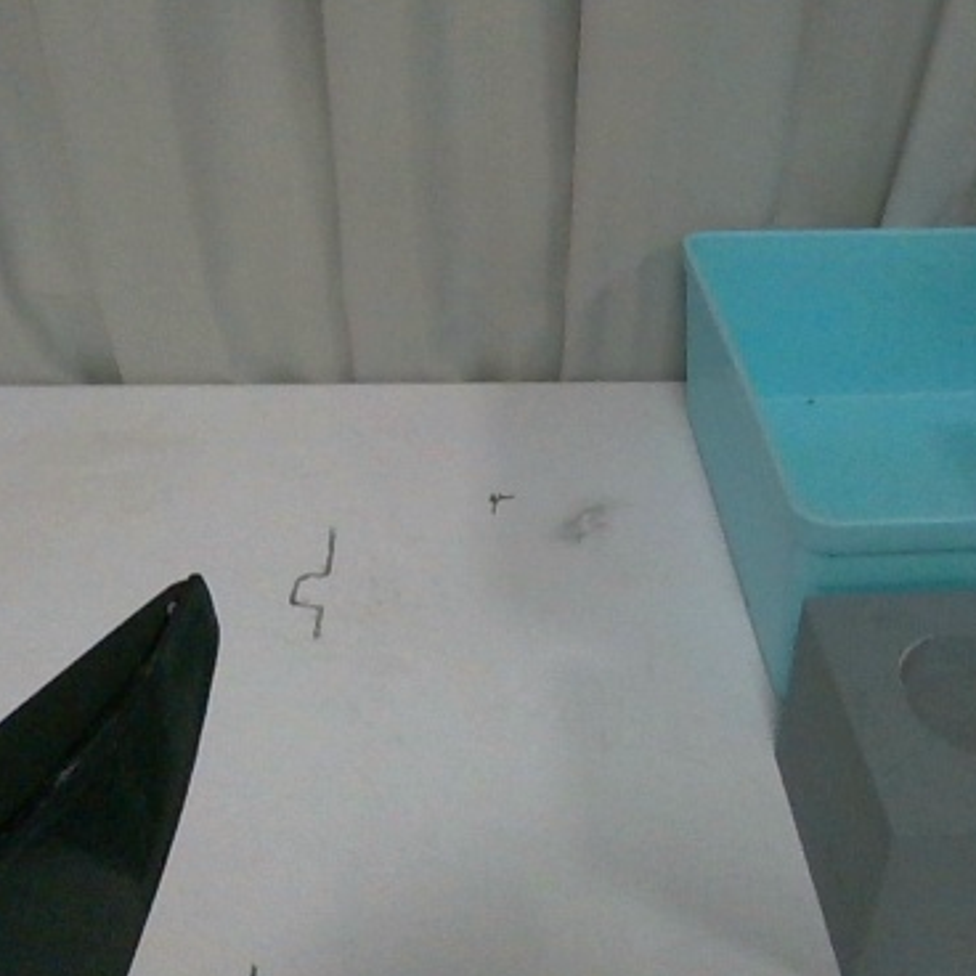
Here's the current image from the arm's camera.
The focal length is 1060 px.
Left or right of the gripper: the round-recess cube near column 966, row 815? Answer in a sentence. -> In the photo, the round-recess cube near column 966, row 815 is found to the right of the gripper.
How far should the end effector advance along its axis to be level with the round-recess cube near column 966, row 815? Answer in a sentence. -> Counting only the direction the gripper points, the round-recess cube near column 966, row 815 is ahead of the jaw tips by 10.7 cm.
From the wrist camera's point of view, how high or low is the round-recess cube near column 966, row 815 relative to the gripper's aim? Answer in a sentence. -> For the arm to point straight at the round-recess cube near column 966, row 815, its up/down shift in the gripper's own frame is 17.6 cm down.
